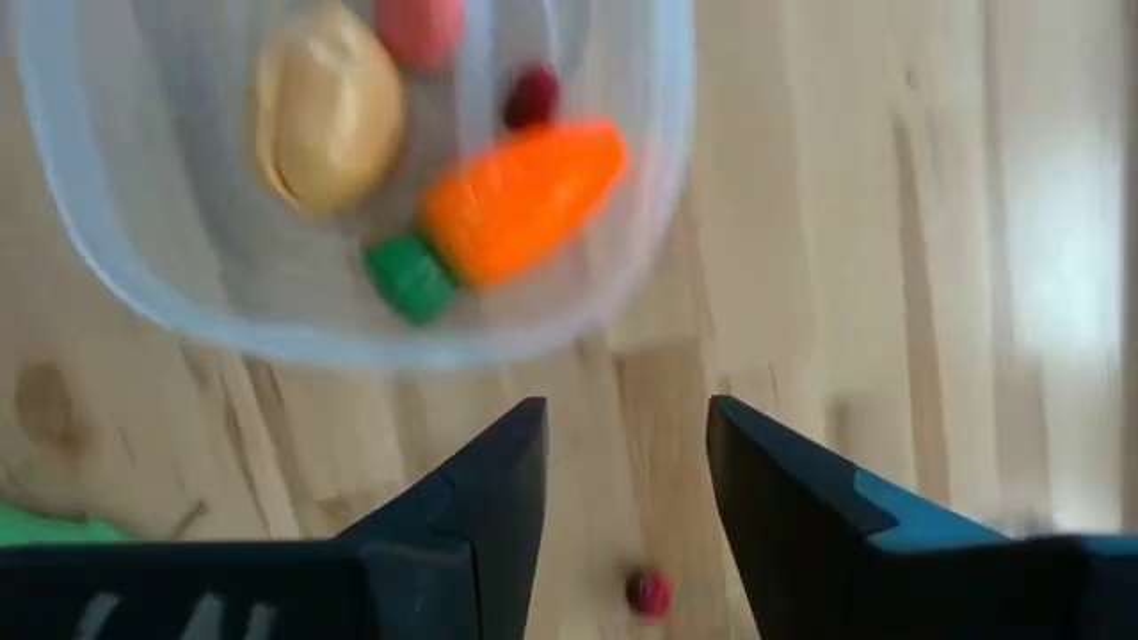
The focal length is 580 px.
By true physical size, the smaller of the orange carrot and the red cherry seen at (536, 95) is the red cherry.
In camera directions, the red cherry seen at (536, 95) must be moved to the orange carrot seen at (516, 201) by 0.00 meters left, 0.04 meters down and 0.02 meters back.
